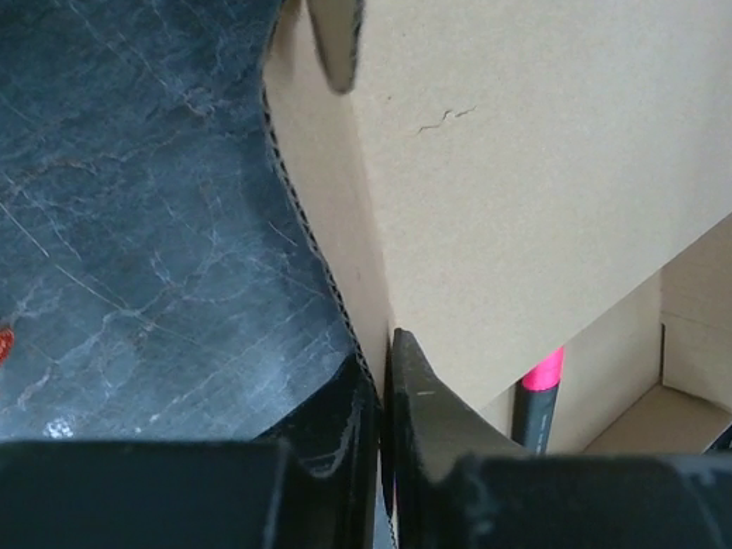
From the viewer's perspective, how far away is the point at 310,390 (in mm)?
250

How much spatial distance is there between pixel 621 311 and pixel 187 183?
29.8cm

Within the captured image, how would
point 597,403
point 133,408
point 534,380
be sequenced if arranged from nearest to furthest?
point 133,408 < point 534,380 < point 597,403

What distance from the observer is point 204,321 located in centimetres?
21.0

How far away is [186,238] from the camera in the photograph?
19.5 cm

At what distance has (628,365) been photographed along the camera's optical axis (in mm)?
400

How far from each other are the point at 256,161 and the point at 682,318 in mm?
331

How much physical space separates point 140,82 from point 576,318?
19.2 cm

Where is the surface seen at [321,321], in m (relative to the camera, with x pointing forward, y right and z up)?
(0.239, -0.019, -0.020)

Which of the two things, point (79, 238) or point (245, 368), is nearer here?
point (79, 238)

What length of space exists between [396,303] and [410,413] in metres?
0.085

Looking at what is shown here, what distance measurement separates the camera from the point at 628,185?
215mm

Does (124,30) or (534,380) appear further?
(534,380)

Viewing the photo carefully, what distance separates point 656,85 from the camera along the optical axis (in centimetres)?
19.9

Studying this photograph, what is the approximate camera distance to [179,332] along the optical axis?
206 millimetres

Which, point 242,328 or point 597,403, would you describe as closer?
point 242,328

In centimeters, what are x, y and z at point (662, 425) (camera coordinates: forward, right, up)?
(40.7, 22.4, -11.5)

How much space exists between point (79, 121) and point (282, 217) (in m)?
0.074

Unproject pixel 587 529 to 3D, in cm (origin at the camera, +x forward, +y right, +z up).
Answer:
(3.1, 1.3, -1.5)

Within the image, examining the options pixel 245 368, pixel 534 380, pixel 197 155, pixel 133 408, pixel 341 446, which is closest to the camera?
pixel 341 446

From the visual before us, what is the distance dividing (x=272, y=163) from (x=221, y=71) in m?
0.036

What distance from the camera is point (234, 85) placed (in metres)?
0.185

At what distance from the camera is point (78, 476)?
3.4 centimetres
